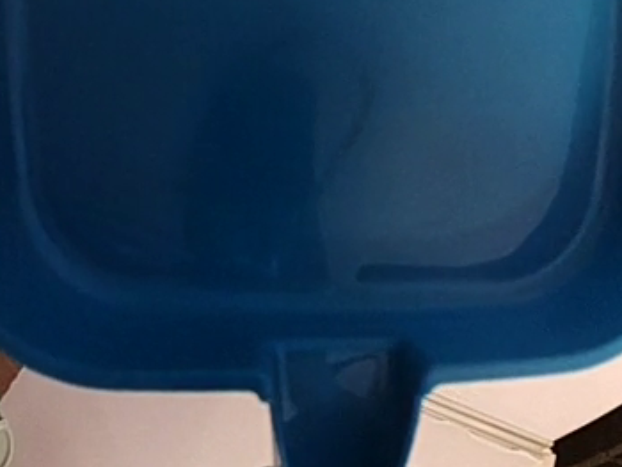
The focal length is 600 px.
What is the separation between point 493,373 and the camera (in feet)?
0.241

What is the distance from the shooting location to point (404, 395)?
7.6 cm

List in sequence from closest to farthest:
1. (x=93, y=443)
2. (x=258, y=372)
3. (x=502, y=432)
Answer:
(x=258, y=372)
(x=93, y=443)
(x=502, y=432)

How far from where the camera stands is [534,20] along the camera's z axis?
0.094 meters

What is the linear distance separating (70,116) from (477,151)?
6.8 centimetres

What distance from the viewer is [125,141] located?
93 mm

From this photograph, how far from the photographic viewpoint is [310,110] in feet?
0.308

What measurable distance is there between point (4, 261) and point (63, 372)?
0.069 ft

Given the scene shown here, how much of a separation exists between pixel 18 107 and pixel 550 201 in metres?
0.091

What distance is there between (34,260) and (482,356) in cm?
6.7

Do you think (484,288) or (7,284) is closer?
(7,284)

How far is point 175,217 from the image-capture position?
0.308ft

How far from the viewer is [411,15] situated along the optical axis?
0.093 metres

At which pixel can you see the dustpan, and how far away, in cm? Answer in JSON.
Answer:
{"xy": [315, 63], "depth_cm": 9.3}

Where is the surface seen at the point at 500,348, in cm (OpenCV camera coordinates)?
(2.6, 1.6, 7.8)

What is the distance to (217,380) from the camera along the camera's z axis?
7.0cm

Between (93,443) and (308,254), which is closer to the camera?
(308,254)

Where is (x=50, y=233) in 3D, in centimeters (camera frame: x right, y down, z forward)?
(-4.2, 0.0, 9.1)
